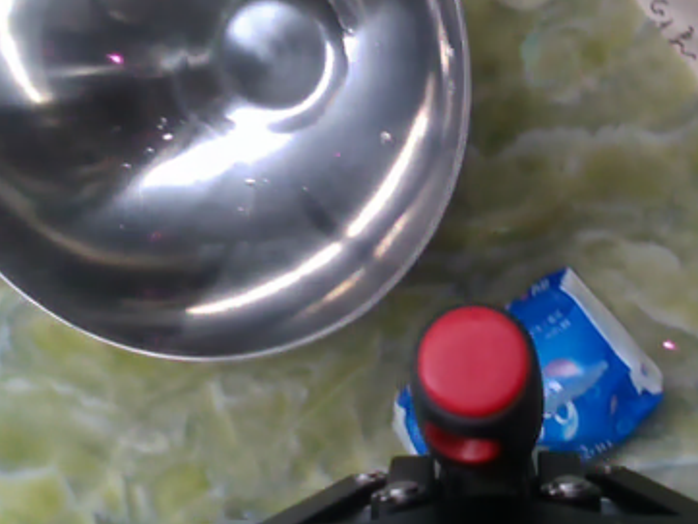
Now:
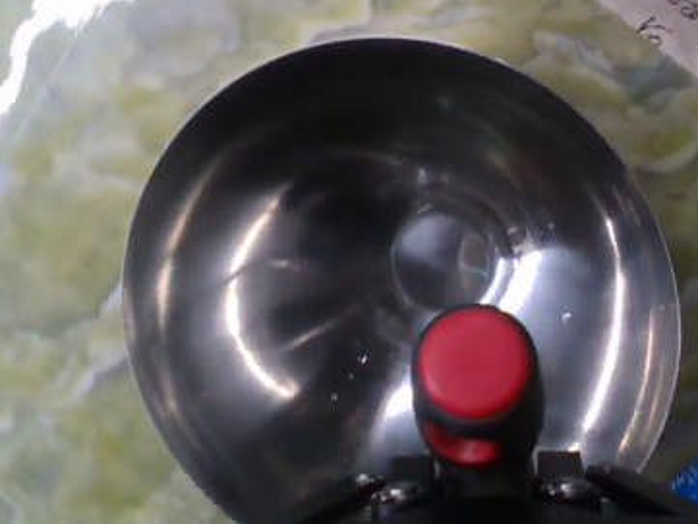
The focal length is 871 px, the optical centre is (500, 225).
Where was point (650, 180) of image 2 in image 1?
[503, 15]
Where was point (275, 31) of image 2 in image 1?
out of view
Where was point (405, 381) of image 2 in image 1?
[188, 151]
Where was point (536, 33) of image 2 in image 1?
out of view
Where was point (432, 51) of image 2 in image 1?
out of view
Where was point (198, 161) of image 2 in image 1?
out of view
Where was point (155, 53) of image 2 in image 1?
out of view
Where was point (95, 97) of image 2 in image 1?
out of view
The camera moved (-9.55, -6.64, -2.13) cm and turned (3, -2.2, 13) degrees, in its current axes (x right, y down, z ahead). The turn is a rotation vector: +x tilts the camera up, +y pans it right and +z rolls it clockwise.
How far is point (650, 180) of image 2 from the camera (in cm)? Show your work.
Match in image 1: (503, 15)
Lens distortion: small
Without the rotation = (503, 15) rotated by (-3, 2.2, -13) degrees = (494, 63)
Shift in x = 494 − 650 = -156 px
Pixels from centre = 494 − 500 = -6 px
Depth = (focal length × move right − pixels from centre × move ahead) / shift = (871 × (-9.55) − (-6) × (-2.13)) / (-156) = (-8318.05 − 12.78) / (-156) = -8330.83 / (-156) = 53.4 cm
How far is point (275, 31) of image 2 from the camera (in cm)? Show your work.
Match in image 1: out of view, so can't triangulate
Depth ≈ 53.4 cm
